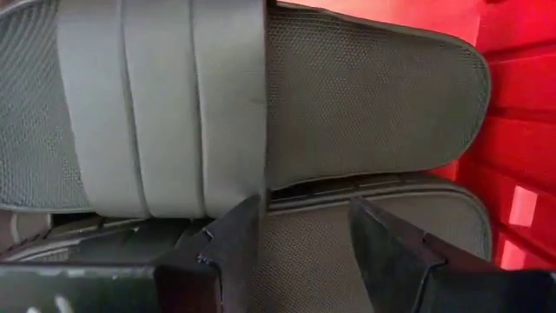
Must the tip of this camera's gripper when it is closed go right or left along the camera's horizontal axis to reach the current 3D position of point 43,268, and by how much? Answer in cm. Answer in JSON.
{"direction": "left", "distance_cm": 3.9}

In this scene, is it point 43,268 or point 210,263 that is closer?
point 43,268

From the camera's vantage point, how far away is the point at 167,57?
95 millimetres

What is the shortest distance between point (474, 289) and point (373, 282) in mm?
40

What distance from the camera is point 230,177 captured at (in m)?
0.11

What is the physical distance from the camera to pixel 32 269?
0.03 meters

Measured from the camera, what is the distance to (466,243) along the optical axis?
0.14 metres

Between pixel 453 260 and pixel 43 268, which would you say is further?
pixel 453 260

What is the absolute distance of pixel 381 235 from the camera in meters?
0.08

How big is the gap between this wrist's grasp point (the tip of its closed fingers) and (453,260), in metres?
0.06

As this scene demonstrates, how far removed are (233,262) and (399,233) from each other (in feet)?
0.14

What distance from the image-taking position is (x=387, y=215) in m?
0.09

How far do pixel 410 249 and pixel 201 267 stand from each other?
0.05 m

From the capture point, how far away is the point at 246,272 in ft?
0.26

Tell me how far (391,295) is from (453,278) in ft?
0.09

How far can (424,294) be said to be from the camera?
0.06 meters

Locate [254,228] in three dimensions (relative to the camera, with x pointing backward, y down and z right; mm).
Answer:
(-84, 20, -8)

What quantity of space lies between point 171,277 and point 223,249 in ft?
0.10

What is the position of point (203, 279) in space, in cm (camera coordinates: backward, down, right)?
(-4.6, 2.0, -1.3)

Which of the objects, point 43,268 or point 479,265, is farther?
point 479,265

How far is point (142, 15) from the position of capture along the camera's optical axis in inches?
3.69

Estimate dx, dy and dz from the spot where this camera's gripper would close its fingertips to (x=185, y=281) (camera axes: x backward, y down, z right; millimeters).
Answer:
(70, -2, -24)

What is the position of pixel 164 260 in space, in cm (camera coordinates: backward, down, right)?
(-5.8, 2.1, -2.4)
